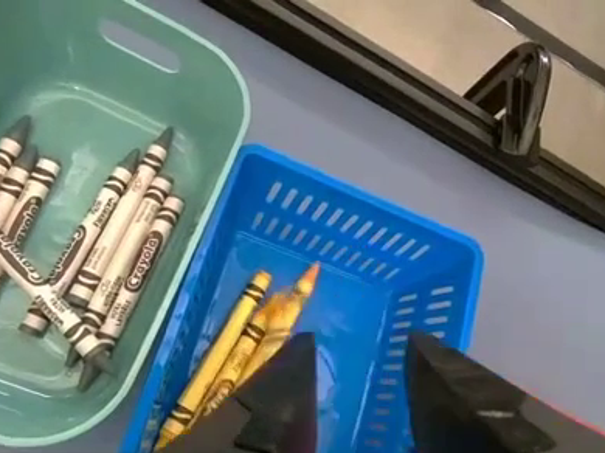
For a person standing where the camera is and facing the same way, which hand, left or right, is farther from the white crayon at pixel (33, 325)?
right

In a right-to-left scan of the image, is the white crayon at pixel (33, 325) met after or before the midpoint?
after

